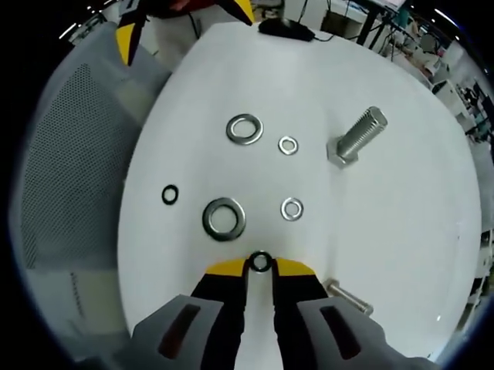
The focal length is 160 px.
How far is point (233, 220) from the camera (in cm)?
12.9
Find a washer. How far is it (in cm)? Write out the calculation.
Position in the image: (230, 203)
Edges: (202, 219), (245, 219)
Apparent size = 245 - 202 = 43 px
Actual size ≈ 3.6 cm
Depth = focal length · actual size / apparent size = 160 · 3.6 / 43 = 13.4 cm
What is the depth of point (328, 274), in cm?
11.6
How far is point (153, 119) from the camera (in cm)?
15.7
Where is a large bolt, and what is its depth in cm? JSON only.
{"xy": [343, 148], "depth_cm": 12.3}
